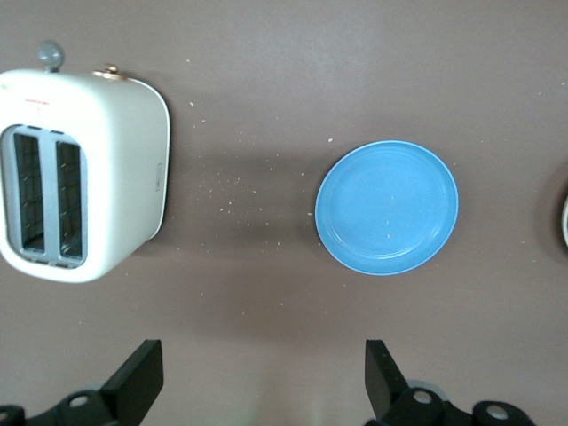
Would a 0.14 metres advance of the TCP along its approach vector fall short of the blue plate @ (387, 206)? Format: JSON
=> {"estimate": true}
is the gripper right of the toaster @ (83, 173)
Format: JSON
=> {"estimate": true}
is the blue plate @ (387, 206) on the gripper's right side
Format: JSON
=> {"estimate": true}
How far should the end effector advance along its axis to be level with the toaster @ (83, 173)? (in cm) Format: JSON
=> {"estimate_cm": 18.3}
